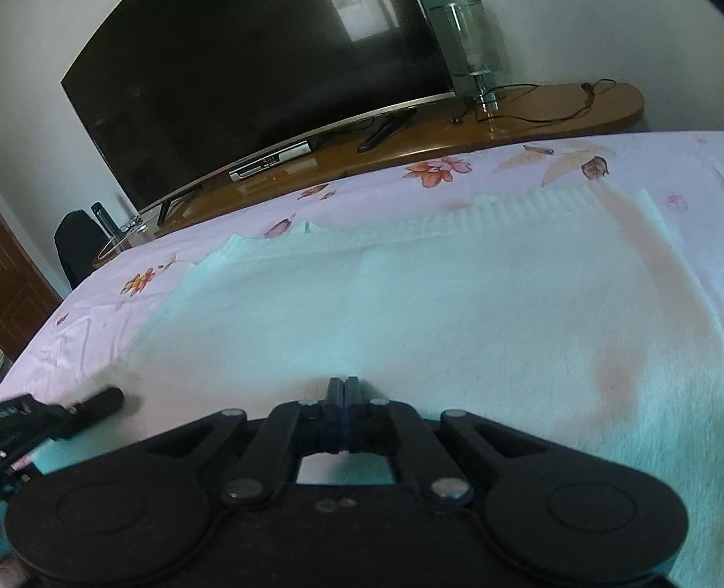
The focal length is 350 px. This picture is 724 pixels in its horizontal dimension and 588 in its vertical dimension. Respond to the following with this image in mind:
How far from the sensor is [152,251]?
479 millimetres

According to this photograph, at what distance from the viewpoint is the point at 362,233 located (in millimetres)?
271

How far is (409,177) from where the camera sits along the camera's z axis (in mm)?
327

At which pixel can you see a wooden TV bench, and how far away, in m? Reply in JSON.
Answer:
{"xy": [561, 105], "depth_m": 0.601}

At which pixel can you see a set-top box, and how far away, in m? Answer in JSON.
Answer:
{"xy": [269, 162], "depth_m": 0.905}

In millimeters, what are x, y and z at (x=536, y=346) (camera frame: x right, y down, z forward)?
(78, 23, 141)

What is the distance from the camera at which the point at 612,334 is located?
0.127 meters

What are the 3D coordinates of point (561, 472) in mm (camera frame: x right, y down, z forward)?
(40, 35, 55)

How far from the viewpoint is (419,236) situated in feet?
0.785

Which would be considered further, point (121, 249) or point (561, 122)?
point (121, 249)

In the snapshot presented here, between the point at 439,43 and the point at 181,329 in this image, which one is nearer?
the point at 181,329

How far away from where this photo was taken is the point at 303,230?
0.316 metres

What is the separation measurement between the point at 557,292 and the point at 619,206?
0.336 feet

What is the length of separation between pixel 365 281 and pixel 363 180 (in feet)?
0.585

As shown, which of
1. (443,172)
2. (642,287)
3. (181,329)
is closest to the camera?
(642,287)

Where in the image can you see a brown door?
[6,279]

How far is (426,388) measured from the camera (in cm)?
14.7

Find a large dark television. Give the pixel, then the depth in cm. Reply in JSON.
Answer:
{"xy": [245, 82], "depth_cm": 73.7}

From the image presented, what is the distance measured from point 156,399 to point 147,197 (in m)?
1.171

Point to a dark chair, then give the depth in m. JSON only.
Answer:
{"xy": [77, 241], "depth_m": 1.686}

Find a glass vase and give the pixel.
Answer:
[470, 40]

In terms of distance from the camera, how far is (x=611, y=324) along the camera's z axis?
131 mm

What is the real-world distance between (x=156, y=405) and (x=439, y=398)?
7.43 inches
